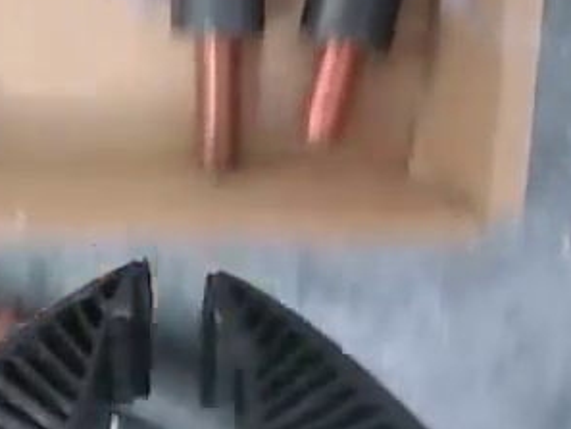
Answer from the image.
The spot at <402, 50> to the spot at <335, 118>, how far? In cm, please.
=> 2.0 cm
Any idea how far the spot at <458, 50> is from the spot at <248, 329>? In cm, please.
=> 7.6 cm
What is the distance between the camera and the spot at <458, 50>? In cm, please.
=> 16.5 cm
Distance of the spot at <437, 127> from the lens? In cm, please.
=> 17.5 cm
